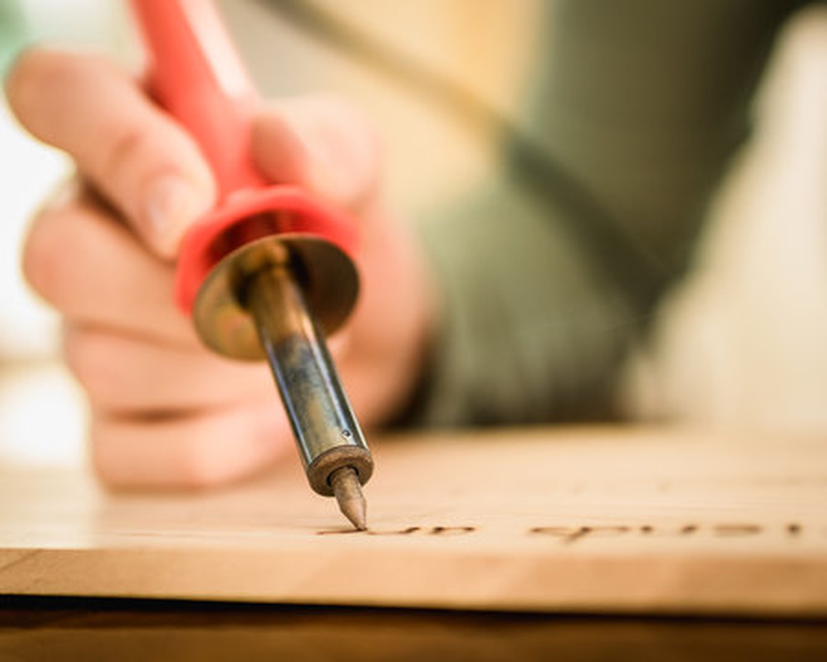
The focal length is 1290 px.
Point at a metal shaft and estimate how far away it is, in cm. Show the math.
Location: (311, 390)
Edges: (263, 267), (362, 528)
Apparent span = √((362 − 263)² + (528 − 267)²) = 279 px
True span ≈ 5.5 cm
Distance = focal length × true span / apparent span = 1290 × 5.5 / 279 = 25.4 cm
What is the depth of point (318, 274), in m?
0.285
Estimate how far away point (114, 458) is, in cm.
33.2
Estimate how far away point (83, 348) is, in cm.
34.0
